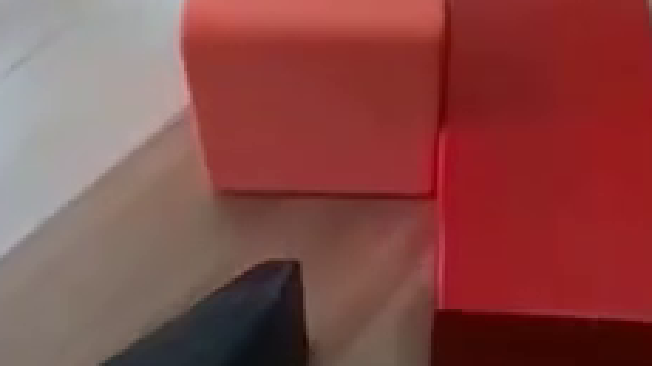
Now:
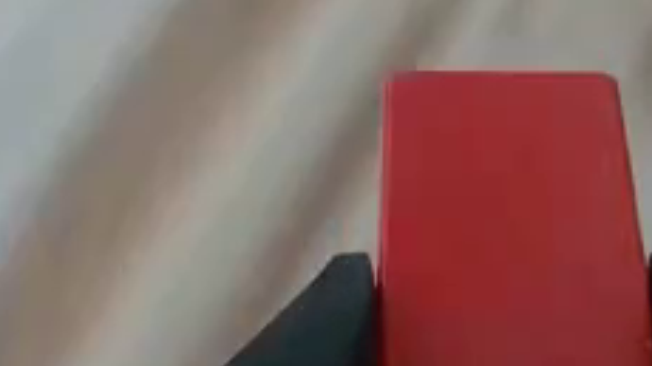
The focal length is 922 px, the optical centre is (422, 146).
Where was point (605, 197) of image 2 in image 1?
moved
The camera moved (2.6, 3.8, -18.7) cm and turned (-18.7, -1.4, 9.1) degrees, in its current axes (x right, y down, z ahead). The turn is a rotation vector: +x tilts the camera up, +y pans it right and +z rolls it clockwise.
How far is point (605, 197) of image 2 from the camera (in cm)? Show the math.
Match in image 1: it moved, so can't triangulate
Depth ≈ 10.5 cm
